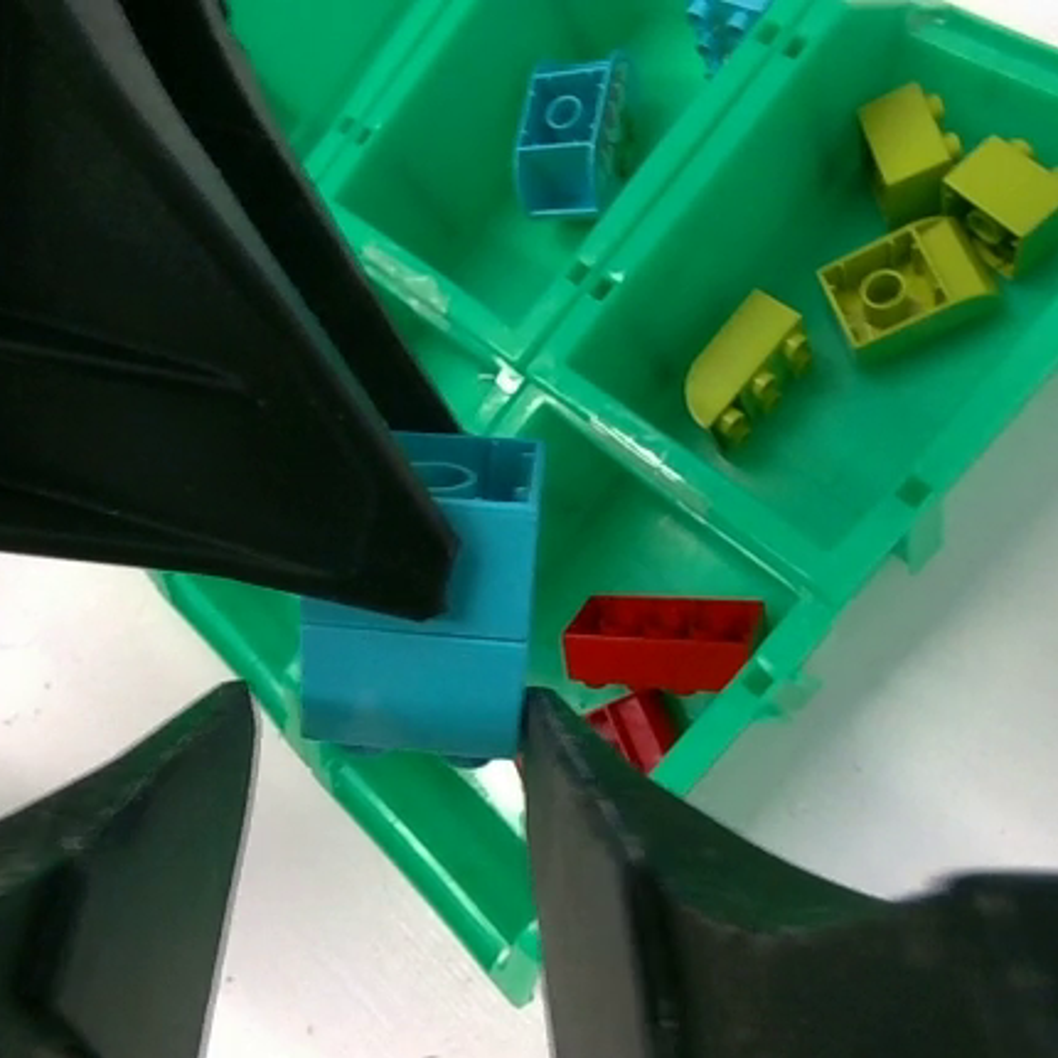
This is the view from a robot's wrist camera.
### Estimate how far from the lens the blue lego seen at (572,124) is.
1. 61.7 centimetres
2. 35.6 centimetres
2

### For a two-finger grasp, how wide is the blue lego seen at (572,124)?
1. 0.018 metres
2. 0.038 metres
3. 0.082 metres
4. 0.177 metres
2

